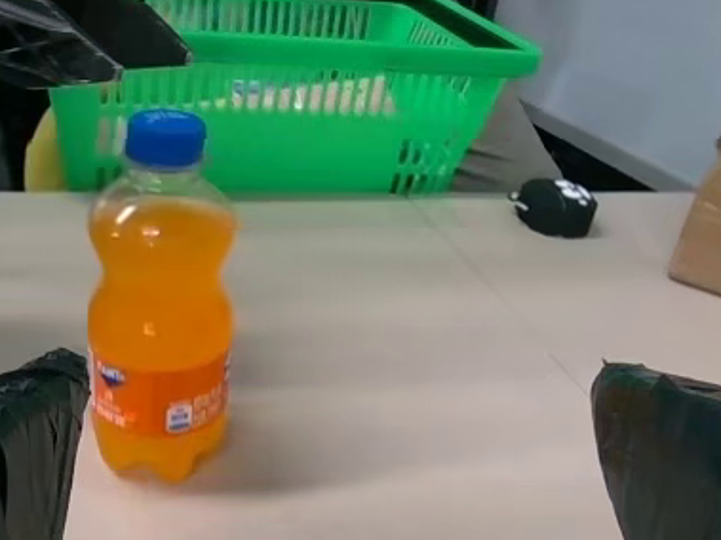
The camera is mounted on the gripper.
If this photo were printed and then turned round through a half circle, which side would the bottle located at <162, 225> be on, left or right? right
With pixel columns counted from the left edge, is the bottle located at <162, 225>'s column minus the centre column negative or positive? negative
